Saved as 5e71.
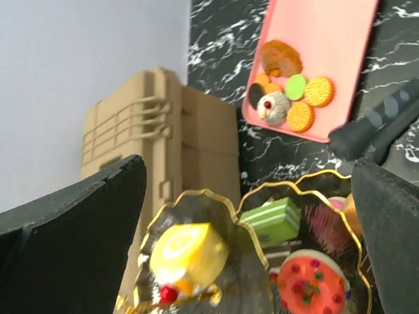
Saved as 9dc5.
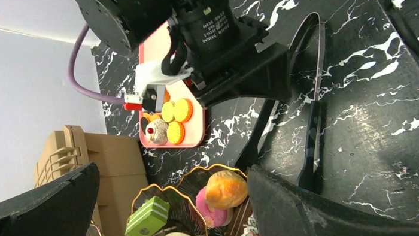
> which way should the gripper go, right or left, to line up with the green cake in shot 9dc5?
left
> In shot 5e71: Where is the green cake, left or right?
right
